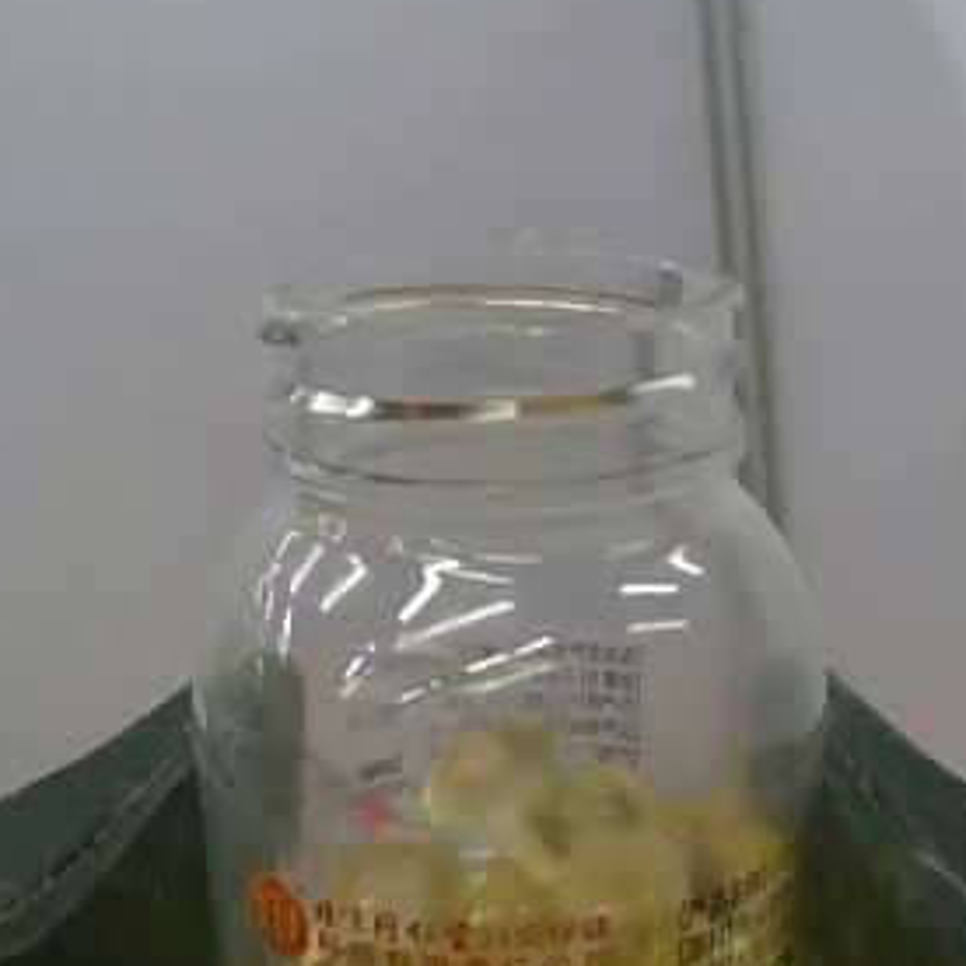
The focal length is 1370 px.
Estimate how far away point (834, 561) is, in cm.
105.8
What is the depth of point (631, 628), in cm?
9.2
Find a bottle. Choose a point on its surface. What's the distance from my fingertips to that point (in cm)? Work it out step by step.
Where the fingertips would meet: pixel (529, 678), depth ≈ 14.9 cm
Bottle: pixel (509, 698), depth ≈ 9.1 cm
Ahead = object depth - fingertip depth = 9.1 - 14.9 = -5.8 cm
Right of the fingertips ≈ 0.1 cm
Down from the fingertips ≈ -0.6 cm
Distance = sqrt(ahead^2 + right^2 + down^2) = sqrt((-5.8)^2 + 0.1^2 + (-0.6)^2) = 5.8 cm
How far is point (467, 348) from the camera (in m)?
0.087
